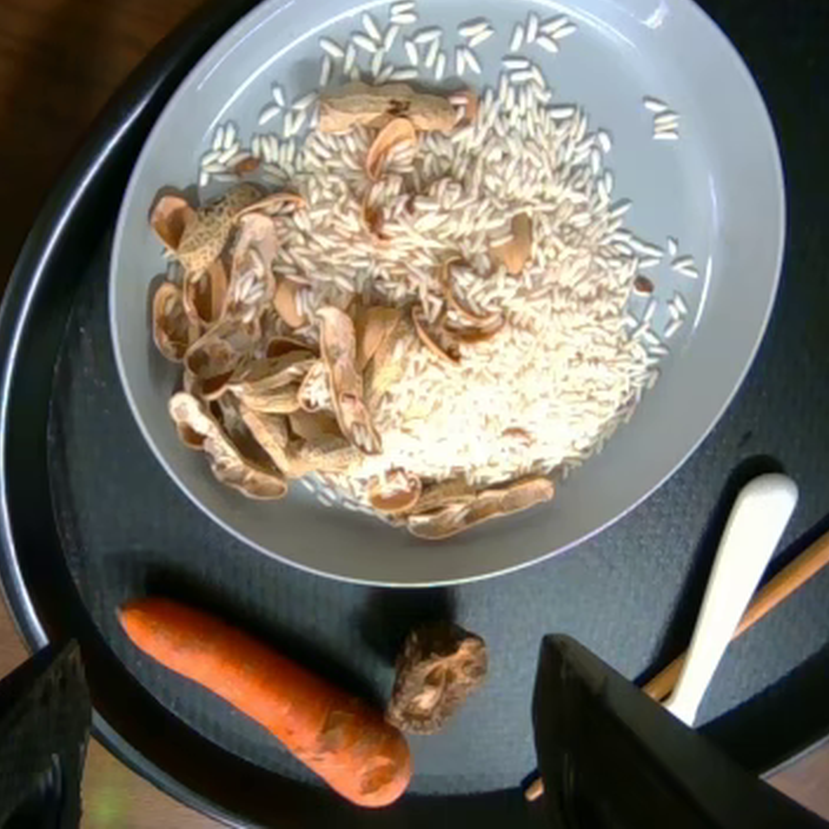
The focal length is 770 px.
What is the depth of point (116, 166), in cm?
18.7
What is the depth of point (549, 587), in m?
0.286
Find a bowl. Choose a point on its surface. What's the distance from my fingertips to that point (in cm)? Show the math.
Where the fingertips would meet: at (309, 677), depth ~ 9.5 cm
Bowl: at (648, 55), depth ~ 19.6 cm
Forward = object depth - fingertip depth = 19.6 - 9.5 = 10.1 cm
Right of the fingertips ~ 8.7 cm
Down from the fingertips ~ -12.5 cm
Distance = sqrt(forward**2 + right**2 + down**2) = sqrt(10.1**2 + 8.7**2 + (-12.5)**2) = 18.3 cm
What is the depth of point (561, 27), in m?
0.194
